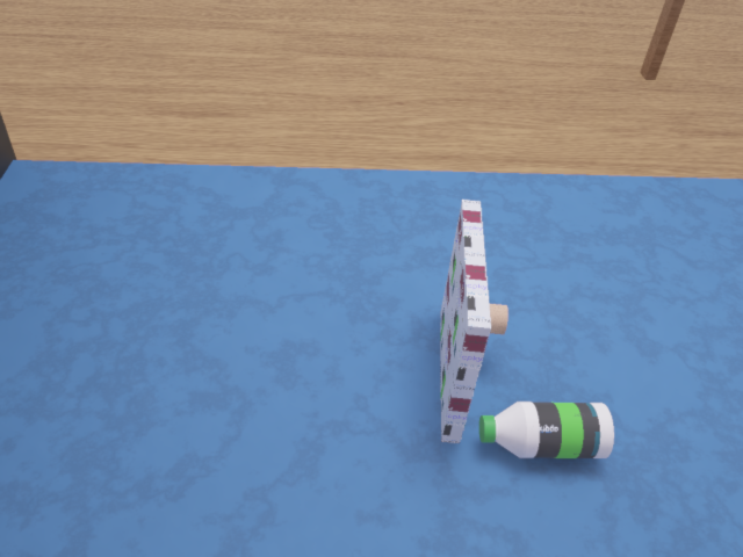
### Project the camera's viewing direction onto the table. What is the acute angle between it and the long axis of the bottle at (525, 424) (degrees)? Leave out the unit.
85

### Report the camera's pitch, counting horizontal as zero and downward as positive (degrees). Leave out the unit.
42

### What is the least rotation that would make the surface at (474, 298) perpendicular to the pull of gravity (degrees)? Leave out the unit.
0

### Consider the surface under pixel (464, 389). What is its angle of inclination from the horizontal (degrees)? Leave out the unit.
90

